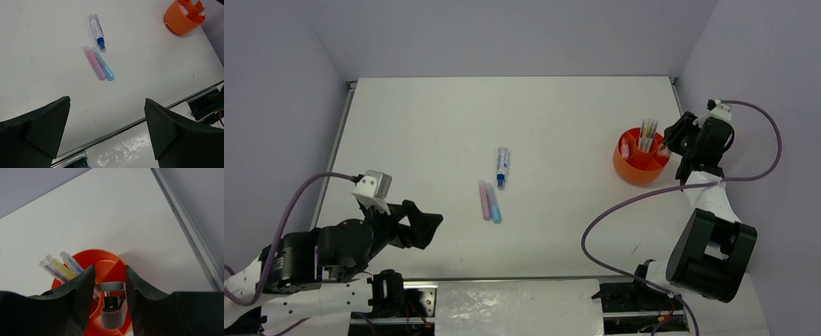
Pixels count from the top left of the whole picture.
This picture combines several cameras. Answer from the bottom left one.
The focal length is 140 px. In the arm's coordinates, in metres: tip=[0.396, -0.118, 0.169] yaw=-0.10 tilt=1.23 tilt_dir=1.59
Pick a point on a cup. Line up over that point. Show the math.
Cup: at (91, 252)
Spot straight below the gripper: (135, 282)
Offset right in the image ~ -0.058 m
Offset up in the image ~ 0.044 m
Image right, in the arm's axes = (cos(yaw), sin(yaw)) = (cos(-0.10), sin(-0.10)) = (0.995, -0.100)
Image up, in the arm's axes = (-sin(yaw), cos(yaw)) = (0.100, 0.995)
Move = offset right * image right + offset up * image up = -0.058 * (0.995, -0.100) + 0.044 * (0.100, 0.995) = (-0.053, 0.050) m
New position = tip + move = (0.396, -0.118) + (-0.053, 0.050) = (0.343, -0.068) m
Distance to move = sqrt((-0.053)**2 + 0.050**2) = 0.073 m
Lined up already (within 0.02 m)? 0.073 >= 0.02, so no
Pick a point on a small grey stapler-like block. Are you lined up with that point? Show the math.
Small grey stapler-like block: at (112, 315)
Spot straight below the gripper: (135, 282)
Offset right in the image ~ 0.003 m
Offset up in the image ~ -0.047 m
Image right, in the arm's axes = (cos(yaw), sin(yaw)) = (cos(-0.10), sin(-0.10)) = (0.995, -0.100)
Image up, in the arm's axes = (-sin(yaw), cos(yaw)) = (0.100, 0.995)
Move = offset right * image right + offset up * image up = 0.003 * (0.995, -0.100) + (-0.047) * (0.100, 0.995) = (-0.002, -0.047) m
New position = tip + move = (0.396, -0.118) + (-0.002, -0.047) = (0.394, -0.165) m
Distance to move = sqrt((-0.002)**2 + (-0.047)**2) = 0.047 m
Lined up (within 0.02 m)? 0.047 >= 0.02, so no
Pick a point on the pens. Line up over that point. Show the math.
Pens: at (61, 268)
Spot straight below the gripper: (135, 282)
Offset right in the image ~ -0.063 m
Offset up in the image ~ 0.005 m
Image right, in the arm's axes = (cos(yaw), sin(yaw)) = (cos(-0.10), sin(-0.10)) = (0.995, -0.100)
Image up, in the arm's axes = (-sin(yaw), cos(yaw)) = (0.100, 0.995)
Move = offset right * image right + offset up * image up = -0.063 * (0.995, -0.100) + 0.005 * (0.100, 0.995) = (-0.062, 0.011) m
New position = tip + move = (0.396, -0.118) + (-0.062, 0.011) = (0.334, -0.107) m
Distance to move = sqrt((-0.062)**2 + 0.011**2) = 0.063 m
Lined up already (within 0.02 m)? 0.063 >= 0.02, so no
